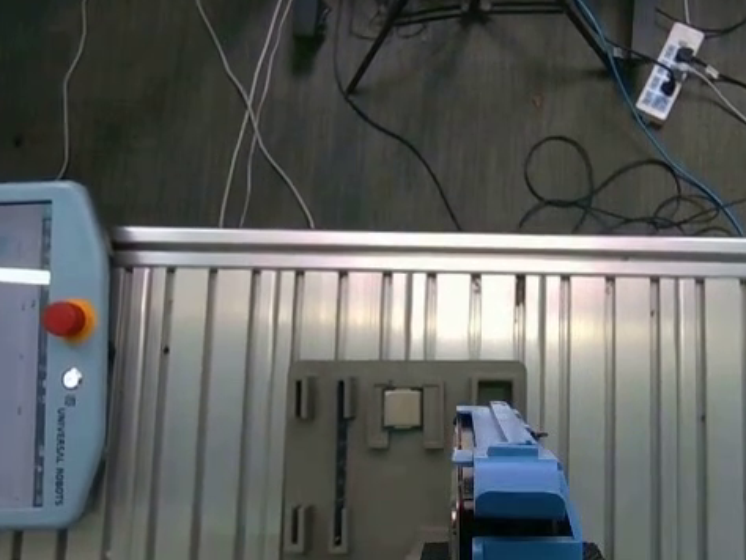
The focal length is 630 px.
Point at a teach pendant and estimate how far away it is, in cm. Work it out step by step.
Position in the image: (30, 357)
Opposite edges: (37, 181), (37, 527)
Size in pixels = 527 − 181 = 346 px
Physical size ≈ 29.6 cm
Depth = focal length × physical size / size in pixels = 630 × 29.6 / 346 = 53.9 cm
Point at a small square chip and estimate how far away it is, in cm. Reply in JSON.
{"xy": [398, 406], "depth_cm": 53.1}
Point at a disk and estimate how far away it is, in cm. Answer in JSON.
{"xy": [509, 537], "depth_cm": 11.9}
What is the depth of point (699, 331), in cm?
55.4
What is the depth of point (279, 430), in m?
0.550
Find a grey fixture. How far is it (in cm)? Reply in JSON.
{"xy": [318, 466], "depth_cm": 53.6}
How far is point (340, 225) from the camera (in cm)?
143.1
